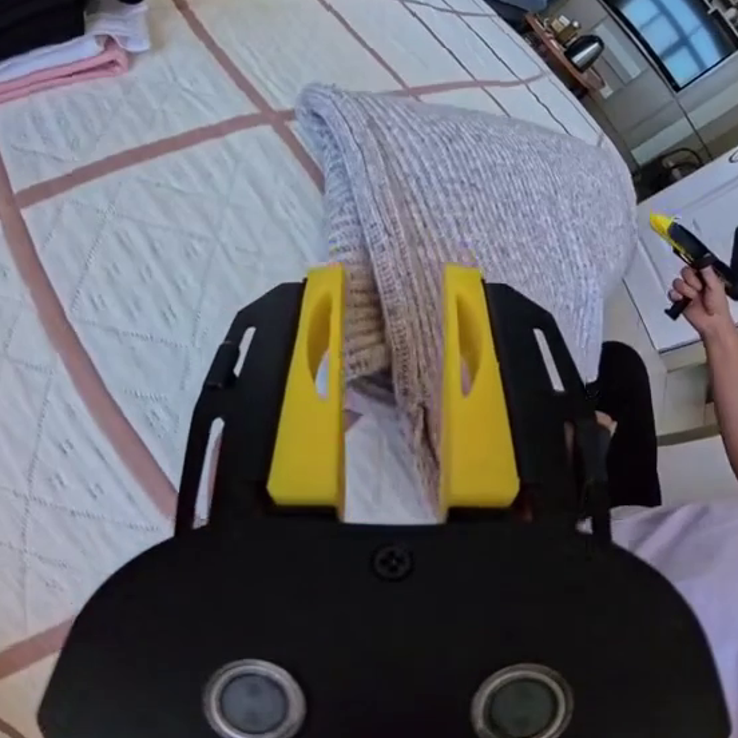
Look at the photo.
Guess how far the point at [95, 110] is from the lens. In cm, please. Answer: About 16.7 cm.
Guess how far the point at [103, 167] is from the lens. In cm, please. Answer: About 16.8 cm.
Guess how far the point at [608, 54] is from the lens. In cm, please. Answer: About 217.1 cm.
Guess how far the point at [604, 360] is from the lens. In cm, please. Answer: About 61.1 cm.
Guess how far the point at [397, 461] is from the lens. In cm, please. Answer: About 23.7 cm.
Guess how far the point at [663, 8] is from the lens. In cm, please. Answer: About 160.3 cm.
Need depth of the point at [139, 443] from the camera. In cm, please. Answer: About 16.3 cm.
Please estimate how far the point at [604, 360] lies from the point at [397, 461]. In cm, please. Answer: About 55.8 cm.
